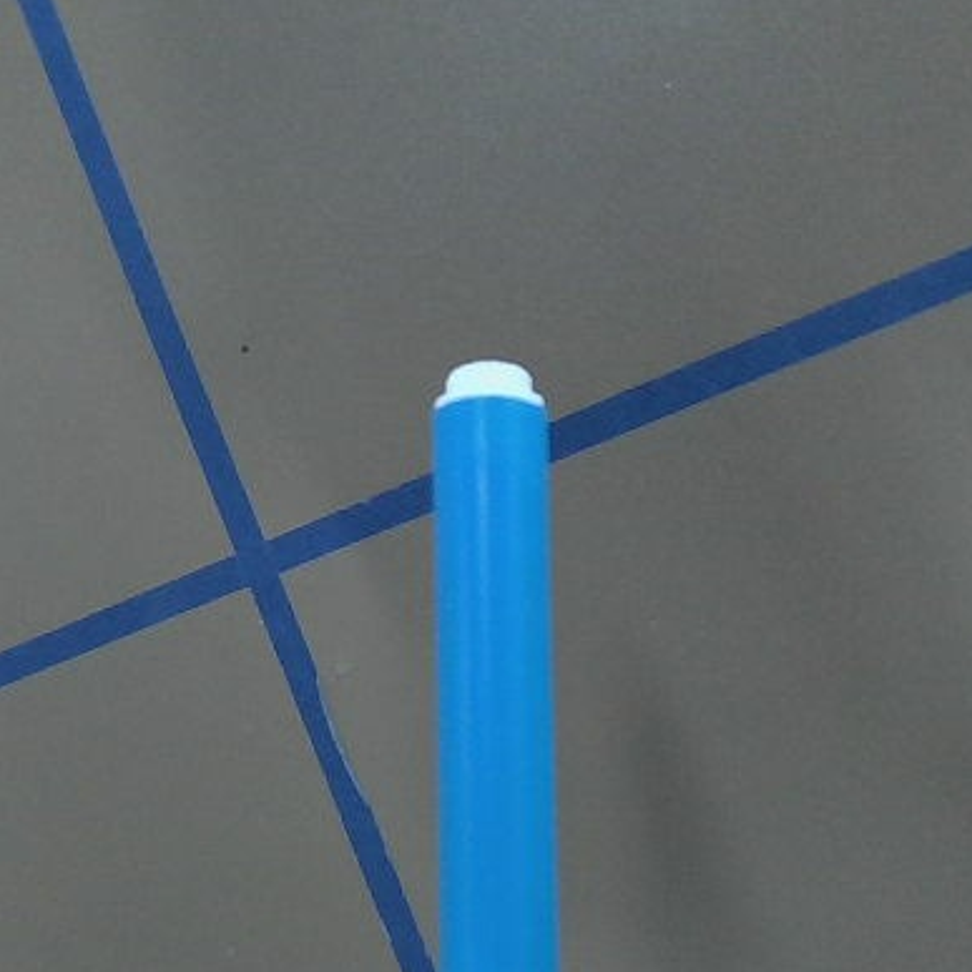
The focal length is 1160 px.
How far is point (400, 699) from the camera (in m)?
0.325
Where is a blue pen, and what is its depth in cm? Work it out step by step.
Location: (491, 428)
Endpoints: (441, 752), (552, 749)
Span in the image = sqrt((552 - 441)^2 + (752 - 749)^2) = 111 px
True span: about 1.4 cm
Depth = focal length * true span / span in the image = 1160 * 1.4 / 111 = 14.6 cm
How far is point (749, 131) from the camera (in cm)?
28.4
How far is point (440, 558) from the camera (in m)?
0.152
